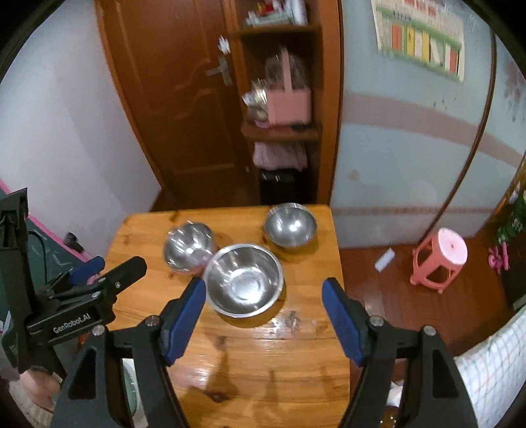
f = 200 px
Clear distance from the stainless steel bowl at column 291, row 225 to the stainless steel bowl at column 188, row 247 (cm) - 10.7 centimeters
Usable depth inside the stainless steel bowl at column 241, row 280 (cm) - 4.8 centimeters
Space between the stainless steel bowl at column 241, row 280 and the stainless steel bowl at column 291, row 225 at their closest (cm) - 3.2 centimeters
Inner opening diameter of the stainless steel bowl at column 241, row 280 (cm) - 13.8 centimeters
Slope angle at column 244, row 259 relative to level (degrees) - 49°
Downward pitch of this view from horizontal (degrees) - 48°
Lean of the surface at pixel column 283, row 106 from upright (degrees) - 2°
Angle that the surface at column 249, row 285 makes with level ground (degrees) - 10°
